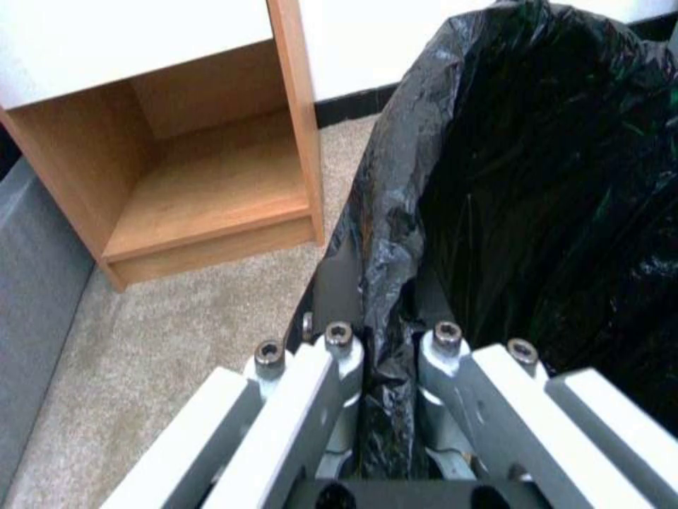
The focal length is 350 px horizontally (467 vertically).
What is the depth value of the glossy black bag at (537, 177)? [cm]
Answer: Approximately 19.2 centimeters.
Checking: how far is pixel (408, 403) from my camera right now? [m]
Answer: Somewhere near 0.086 meters.
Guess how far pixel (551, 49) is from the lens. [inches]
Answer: Around 6.0 inches.
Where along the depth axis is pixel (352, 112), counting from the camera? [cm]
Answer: 83.4 centimeters, roughly.
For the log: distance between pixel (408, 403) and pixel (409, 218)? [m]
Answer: Roughly 0.039 meters in a straight line.
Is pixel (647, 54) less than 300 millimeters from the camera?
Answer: Yes
